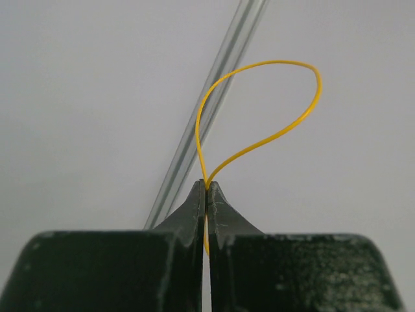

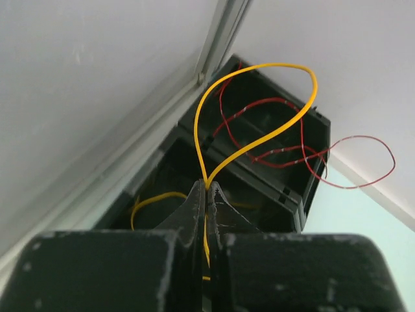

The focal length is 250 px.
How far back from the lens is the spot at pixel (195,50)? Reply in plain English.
It's roughly 34.3cm from the lens.
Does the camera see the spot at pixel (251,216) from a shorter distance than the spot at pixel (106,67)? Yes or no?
no
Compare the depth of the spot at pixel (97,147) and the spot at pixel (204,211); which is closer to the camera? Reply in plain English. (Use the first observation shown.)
The spot at pixel (204,211) is in front.
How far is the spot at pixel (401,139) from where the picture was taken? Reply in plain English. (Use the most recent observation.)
31.3cm, roughly.
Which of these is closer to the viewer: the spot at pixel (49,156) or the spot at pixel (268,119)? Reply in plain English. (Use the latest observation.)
The spot at pixel (49,156) is closer to the camera.
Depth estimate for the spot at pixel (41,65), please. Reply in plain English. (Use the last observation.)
Its depth is about 14.8cm.
